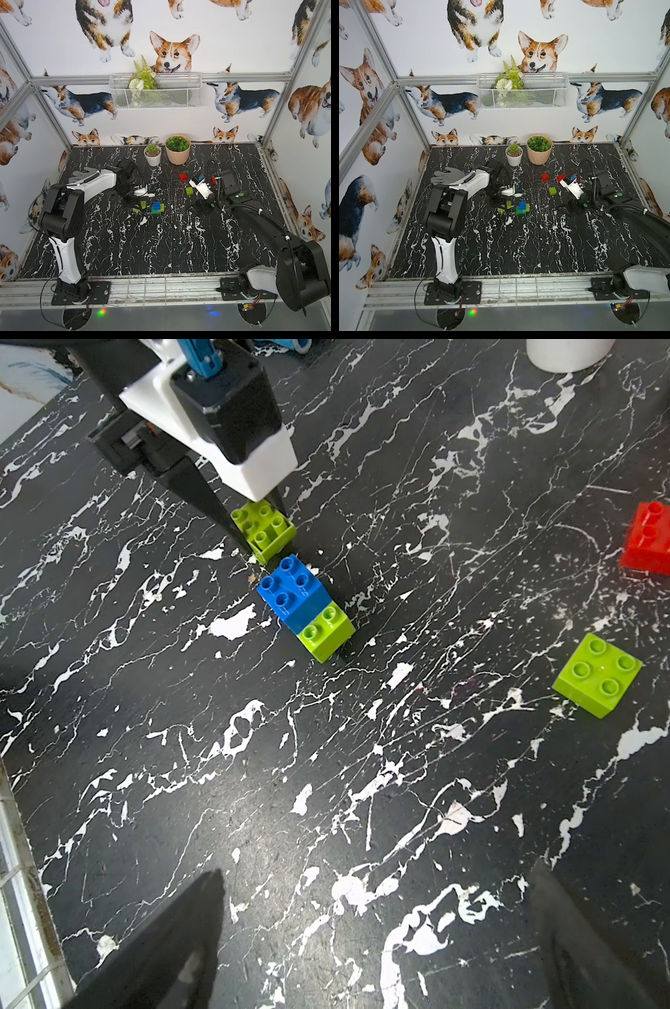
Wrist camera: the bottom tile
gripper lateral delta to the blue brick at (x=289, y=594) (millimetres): 55 to the left
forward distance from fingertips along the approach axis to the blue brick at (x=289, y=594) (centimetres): 16
